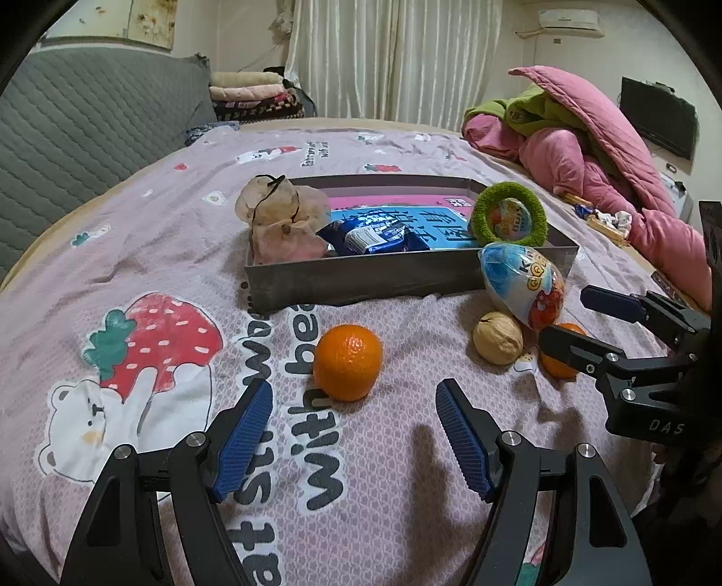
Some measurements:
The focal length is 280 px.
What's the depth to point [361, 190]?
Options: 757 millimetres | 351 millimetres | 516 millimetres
351 millimetres
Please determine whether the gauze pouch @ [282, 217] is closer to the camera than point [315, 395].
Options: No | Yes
No
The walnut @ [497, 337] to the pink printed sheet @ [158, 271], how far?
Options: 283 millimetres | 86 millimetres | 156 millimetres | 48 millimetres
283 millimetres
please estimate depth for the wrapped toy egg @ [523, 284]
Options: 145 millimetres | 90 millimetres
145 millimetres
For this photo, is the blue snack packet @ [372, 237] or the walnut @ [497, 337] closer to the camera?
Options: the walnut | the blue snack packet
the walnut
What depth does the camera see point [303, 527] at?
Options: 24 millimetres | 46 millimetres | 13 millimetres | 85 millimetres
85 millimetres
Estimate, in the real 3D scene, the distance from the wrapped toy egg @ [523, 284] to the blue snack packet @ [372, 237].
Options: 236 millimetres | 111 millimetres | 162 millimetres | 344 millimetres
111 millimetres
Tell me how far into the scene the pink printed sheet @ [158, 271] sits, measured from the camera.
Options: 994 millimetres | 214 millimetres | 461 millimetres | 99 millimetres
214 millimetres
